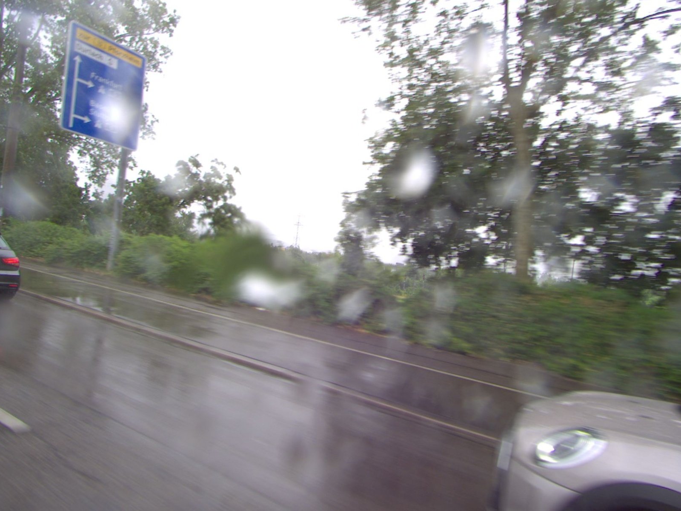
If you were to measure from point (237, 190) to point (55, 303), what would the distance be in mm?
18003

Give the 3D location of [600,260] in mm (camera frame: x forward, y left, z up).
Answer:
(10939, -6684, -129)

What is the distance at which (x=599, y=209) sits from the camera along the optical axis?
9.68 meters

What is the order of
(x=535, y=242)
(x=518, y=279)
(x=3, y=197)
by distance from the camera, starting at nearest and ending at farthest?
1. (x=518, y=279)
2. (x=535, y=242)
3. (x=3, y=197)

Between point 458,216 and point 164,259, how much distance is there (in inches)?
360

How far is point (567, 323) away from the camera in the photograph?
8018 millimetres

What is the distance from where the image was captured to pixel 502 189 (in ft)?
39.2

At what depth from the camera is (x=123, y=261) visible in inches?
560

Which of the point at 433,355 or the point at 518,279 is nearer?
the point at 433,355

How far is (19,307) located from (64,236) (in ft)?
43.7

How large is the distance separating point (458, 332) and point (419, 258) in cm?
470

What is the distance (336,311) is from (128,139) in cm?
1053

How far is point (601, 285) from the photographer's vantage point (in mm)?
10356

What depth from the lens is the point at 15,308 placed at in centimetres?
748

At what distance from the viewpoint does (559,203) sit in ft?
33.5

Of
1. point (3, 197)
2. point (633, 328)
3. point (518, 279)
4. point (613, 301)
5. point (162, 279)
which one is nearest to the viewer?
point (633, 328)

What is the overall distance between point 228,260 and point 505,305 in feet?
26.2

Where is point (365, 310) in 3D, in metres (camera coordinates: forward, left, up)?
(10.43, -0.62, -1.32)

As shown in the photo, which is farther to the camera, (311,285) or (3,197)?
(3,197)

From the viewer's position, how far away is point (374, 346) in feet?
27.2

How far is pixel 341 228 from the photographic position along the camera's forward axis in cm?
1779

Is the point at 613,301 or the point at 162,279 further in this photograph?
the point at 162,279

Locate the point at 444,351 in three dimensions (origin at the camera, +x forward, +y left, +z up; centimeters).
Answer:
(887, -219, -195)
